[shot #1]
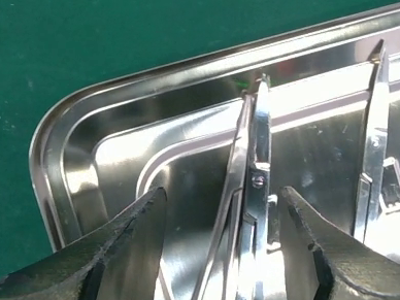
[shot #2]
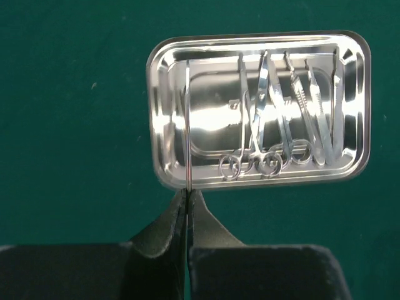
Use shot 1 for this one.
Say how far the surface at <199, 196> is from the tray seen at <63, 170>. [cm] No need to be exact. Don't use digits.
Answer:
six centimetres
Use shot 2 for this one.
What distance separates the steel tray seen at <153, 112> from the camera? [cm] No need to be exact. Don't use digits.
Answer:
twenty-seven centimetres
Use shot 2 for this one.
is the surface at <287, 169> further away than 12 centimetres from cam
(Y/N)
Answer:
Y
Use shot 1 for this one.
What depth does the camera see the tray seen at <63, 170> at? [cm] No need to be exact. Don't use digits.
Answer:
nineteen centimetres
